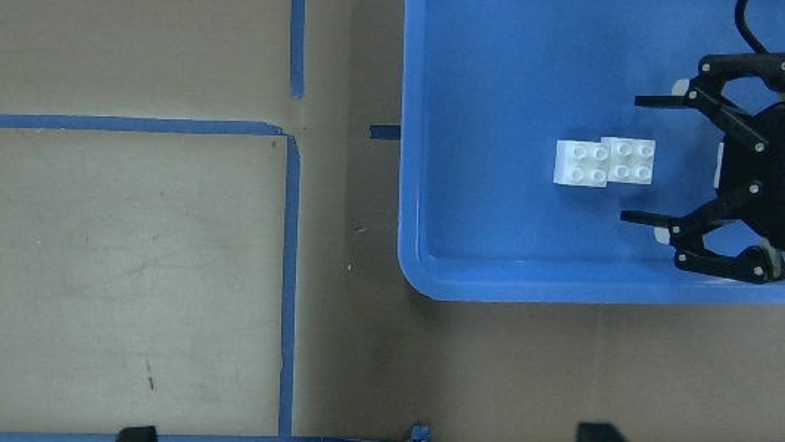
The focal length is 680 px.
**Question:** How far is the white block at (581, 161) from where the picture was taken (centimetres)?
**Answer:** 49.4 cm

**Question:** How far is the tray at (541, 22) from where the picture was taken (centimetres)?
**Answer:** 50.4 cm

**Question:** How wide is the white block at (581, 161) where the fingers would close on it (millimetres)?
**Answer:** 36 mm

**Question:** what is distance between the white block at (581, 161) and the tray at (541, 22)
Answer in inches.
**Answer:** 4.2 in

